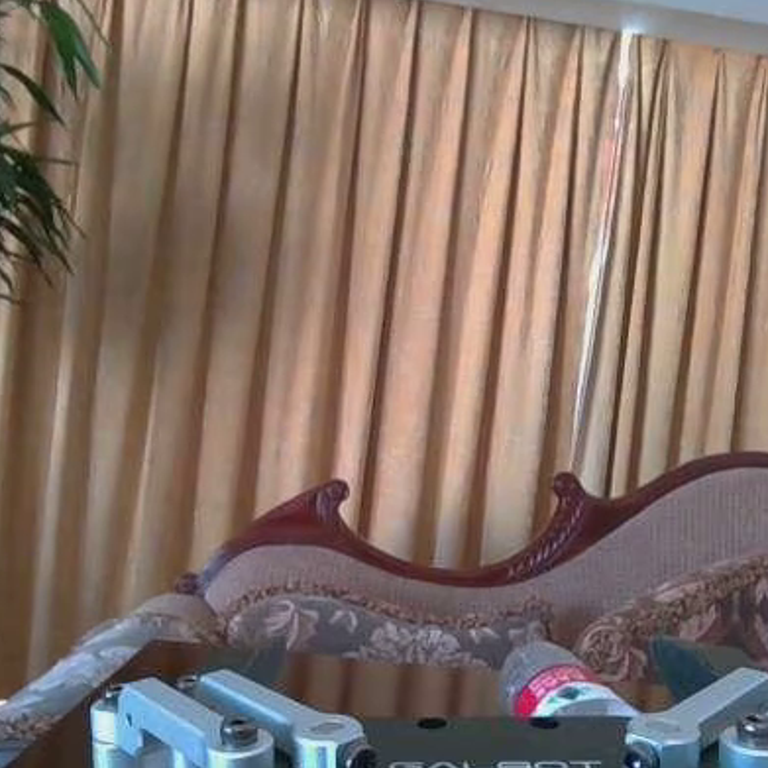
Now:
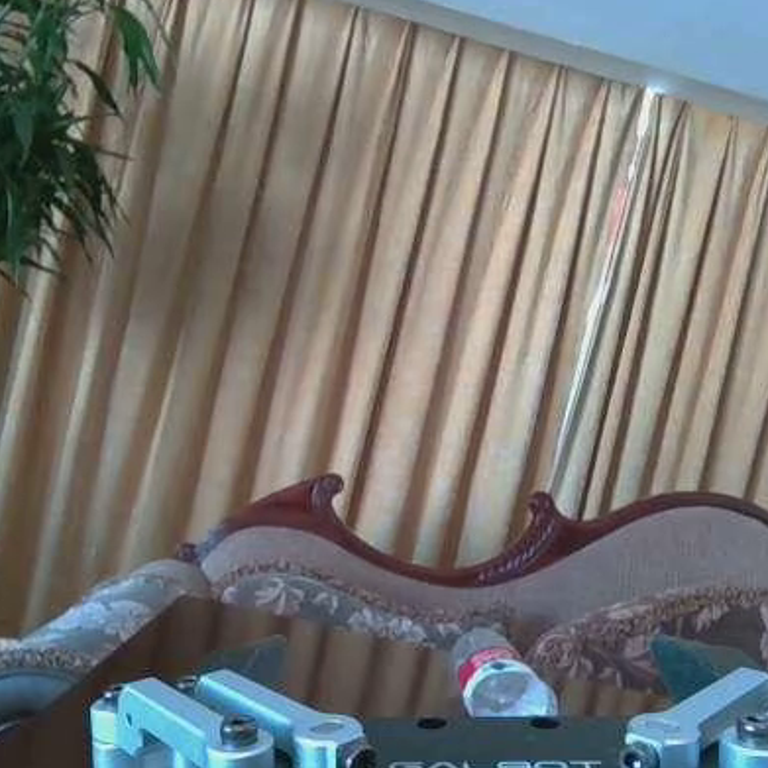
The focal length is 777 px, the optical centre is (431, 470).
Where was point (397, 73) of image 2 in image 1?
[355, 46]
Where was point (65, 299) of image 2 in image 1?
[31, 328]
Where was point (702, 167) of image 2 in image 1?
[692, 108]
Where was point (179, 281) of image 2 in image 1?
[150, 296]
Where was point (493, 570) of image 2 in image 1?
[523, 564]
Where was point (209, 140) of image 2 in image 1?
[164, 142]
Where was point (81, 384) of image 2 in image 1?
[59, 417]
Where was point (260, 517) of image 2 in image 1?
[263, 536]
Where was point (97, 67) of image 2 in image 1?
[34, 76]
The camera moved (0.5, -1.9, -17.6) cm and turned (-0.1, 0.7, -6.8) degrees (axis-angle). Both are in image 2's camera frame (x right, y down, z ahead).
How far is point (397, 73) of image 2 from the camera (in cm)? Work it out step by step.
Same point in image 1: (355, 46)
Lens distortion: small
Without the rotation = (355, 46) rotated by (0.1, -0.7, 6.8) degrees = (396, 37)
Disparity in y = 37 - 73 = -36 px
Pixels from centre = 37 - 470 = -433 px
Depth = (focal length * move down - pixels from centre * move ahead) / disparity = (777 * (-1.9) - (-433) * (-17.6)) / (-36) = (-1476.3 - 7620.8) / (-36) = -9097.1 / (-36) = 252.7 cm
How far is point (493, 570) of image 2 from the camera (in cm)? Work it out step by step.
Same point in image 1: (523, 564)
Lens distortion: small
Without the rotation = (523, 564) rotated by (0.1, -0.7, 6.8) degrees = (502, 572)
Disparity in x = 502 - 493 = 9 px, too small to triangulate
Depth by eye: about 207.8 cm
